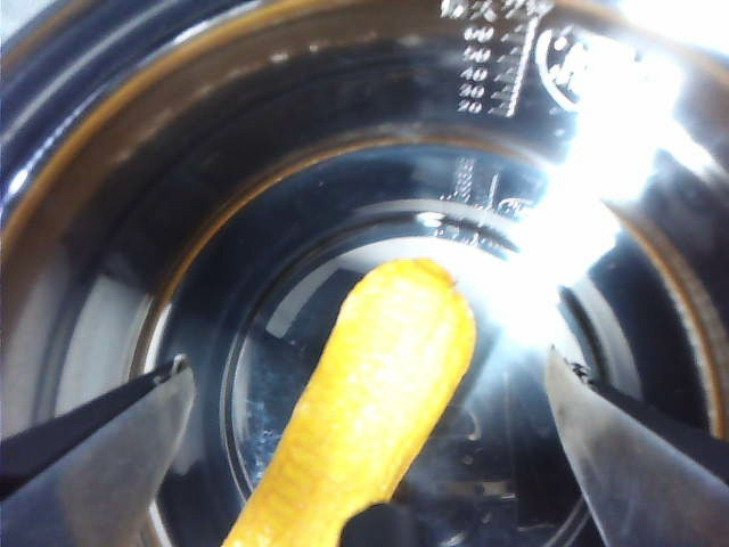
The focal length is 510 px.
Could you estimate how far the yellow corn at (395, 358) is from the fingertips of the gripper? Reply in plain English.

The straight-line distance between the gripper tips and the yellow corn at (395, 358) is 0.7 centimeters.

